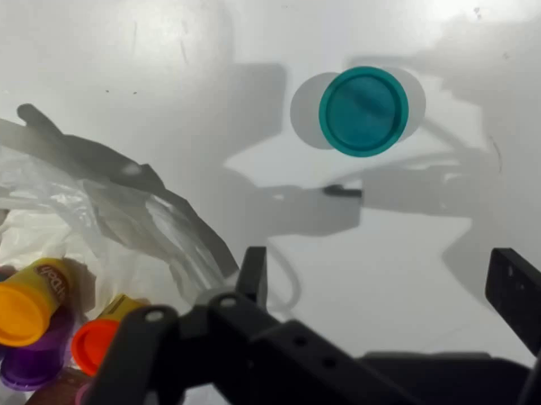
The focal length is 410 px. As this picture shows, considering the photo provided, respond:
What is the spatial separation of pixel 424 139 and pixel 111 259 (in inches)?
9.79

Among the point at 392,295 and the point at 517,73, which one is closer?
the point at 517,73

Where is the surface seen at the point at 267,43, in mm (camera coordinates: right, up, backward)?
(-1, 106, -276)

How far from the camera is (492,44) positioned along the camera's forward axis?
26.1 cm

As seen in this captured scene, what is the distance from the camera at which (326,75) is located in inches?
10.99

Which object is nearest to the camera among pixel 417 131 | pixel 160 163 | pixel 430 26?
pixel 430 26

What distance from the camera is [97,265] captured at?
0.350 m

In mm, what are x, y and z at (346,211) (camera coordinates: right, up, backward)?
(59, -7, -313)

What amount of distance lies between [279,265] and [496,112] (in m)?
0.197

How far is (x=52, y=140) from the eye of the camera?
0.316 meters

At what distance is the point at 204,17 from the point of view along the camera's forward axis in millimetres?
274

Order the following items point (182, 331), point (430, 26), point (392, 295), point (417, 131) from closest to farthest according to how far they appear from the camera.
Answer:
point (182, 331)
point (430, 26)
point (417, 131)
point (392, 295)

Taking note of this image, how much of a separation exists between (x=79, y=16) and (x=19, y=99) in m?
0.076

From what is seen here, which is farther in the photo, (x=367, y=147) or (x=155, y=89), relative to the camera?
(x=155, y=89)

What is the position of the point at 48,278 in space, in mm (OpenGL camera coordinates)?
(-170, -58, -331)

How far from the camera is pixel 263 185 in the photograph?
0.313 metres

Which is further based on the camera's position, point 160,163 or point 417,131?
point 160,163

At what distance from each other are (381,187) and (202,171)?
0.135m

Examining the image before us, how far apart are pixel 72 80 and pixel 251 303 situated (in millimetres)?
253

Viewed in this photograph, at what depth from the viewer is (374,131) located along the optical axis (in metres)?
0.238

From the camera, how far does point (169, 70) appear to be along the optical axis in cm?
28.9

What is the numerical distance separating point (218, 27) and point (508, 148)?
0.712 ft

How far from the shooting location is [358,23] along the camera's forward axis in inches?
10.45
